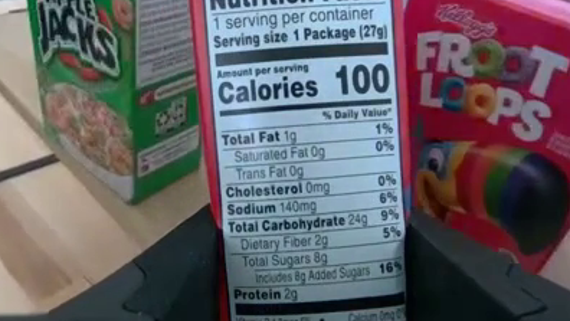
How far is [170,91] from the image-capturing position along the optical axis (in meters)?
0.190

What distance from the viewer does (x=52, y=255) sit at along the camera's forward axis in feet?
1.169

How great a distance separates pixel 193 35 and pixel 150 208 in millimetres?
136

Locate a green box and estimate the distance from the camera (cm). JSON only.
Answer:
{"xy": [105, 28], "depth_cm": 16.6}

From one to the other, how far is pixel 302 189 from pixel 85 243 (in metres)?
0.330

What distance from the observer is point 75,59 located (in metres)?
0.187

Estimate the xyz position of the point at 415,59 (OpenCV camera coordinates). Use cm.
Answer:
(4.2, -3.2, 15.0)

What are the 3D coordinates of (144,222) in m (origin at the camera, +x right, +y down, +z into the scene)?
(-0.062, 0.027, 0.202)

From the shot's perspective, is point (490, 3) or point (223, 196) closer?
point (223, 196)

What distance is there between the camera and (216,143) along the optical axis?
3.59 inches

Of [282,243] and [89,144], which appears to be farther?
[89,144]

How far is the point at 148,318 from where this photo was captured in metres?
0.057

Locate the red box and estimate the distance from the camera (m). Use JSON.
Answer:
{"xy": [307, 143], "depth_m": 0.092}

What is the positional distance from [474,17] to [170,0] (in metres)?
0.103

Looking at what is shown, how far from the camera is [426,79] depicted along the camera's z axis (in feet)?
0.490

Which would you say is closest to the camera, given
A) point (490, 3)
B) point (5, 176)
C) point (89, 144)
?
point (490, 3)

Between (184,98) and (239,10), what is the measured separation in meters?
0.116

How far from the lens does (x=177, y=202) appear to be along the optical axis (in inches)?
8.52

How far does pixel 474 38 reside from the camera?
13.5cm
